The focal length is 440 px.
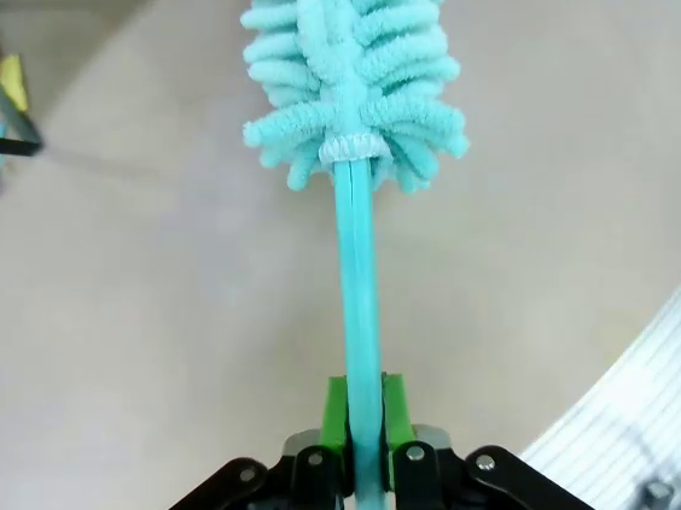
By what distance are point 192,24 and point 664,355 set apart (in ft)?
1.953

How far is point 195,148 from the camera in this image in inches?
9.75

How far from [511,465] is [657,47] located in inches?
12.98

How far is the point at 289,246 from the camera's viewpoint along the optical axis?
25.7cm

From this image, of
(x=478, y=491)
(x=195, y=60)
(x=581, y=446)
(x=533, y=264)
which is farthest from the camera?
(x=581, y=446)

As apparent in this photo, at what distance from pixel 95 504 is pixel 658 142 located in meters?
0.520

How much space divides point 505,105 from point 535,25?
65 mm

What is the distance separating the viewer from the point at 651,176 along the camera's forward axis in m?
0.258

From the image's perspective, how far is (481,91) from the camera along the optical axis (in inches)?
9.77

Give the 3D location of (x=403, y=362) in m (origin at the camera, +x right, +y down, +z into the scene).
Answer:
(0.040, 0.067, 0.268)

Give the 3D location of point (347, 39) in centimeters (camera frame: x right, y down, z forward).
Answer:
(0.2, -5.7, 10.6)

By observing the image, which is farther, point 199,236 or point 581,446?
point 581,446

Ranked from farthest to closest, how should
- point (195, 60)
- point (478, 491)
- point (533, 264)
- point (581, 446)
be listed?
point (581, 446)
point (533, 264)
point (195, 60)
point (478, 491)

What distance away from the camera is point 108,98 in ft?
0.791

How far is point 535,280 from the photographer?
0.264 meters

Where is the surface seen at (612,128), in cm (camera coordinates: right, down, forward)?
(18.6, -8.9, 25.3)

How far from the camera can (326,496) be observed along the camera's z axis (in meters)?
0.087

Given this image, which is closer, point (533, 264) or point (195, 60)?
point (195, 60)

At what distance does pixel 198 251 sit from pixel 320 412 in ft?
0.421

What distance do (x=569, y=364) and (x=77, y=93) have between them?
1.254ft

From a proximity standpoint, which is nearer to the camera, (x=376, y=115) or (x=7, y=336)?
(x=376, y=115)

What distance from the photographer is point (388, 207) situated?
25.5cm

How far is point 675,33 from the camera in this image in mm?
243
